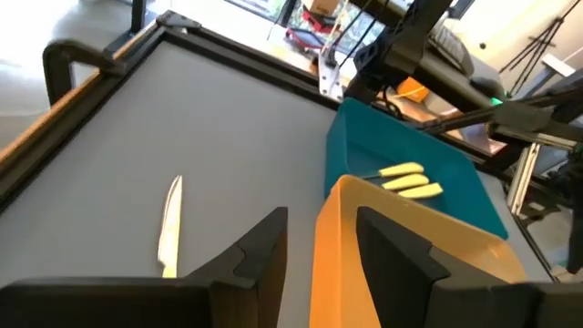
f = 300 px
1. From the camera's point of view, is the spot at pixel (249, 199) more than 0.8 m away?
No.
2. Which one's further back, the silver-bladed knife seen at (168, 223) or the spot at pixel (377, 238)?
The silver-bladed knife seen at (168, 223).
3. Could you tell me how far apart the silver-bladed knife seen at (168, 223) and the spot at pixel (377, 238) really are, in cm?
23.8 cm.
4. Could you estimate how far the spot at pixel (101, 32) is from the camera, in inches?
70.3 in.
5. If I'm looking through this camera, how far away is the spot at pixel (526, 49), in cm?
262.3 cm.
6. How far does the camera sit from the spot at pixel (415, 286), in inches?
2.5 in.
